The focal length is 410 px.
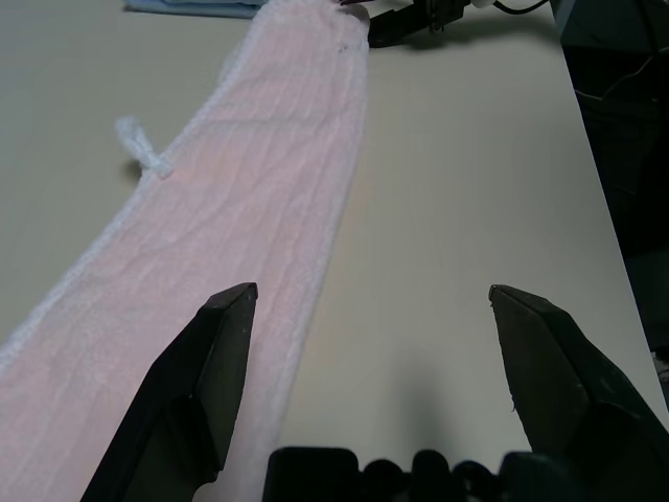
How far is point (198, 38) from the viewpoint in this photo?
38.6 centimetres

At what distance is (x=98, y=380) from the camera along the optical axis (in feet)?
0.55

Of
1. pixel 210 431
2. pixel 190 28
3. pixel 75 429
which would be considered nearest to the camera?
pixel 210 431

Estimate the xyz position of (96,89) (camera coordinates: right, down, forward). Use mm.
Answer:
(-189, -132, 322)

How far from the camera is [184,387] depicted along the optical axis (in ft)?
0.24

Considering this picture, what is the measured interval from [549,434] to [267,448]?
0.10 metres

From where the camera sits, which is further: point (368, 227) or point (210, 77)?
point (210, 77)

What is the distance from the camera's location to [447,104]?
0.31 meters

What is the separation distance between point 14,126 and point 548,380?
359 millimetres

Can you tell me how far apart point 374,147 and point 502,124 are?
3.88 inches

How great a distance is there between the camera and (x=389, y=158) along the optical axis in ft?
0.87

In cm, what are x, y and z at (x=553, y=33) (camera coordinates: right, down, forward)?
(21.0, -21.4, 39.2)

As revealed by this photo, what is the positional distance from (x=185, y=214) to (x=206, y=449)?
0.17 m

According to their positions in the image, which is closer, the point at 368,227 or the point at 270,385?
the point at 270,385

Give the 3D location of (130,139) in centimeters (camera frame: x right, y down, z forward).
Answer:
(-13.8, -7.8, 27.4)

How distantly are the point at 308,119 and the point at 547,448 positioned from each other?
0.26 m

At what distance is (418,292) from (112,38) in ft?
1.27

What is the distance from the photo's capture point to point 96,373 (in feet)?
0.55

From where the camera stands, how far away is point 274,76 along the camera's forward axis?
338mm

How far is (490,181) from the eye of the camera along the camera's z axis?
253 mm

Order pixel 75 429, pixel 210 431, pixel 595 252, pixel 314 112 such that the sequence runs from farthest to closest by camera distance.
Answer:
pixel 314 112 > pixel 595 252 > pixel 75 429 > pixel 210 431

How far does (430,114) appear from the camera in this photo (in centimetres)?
30.2
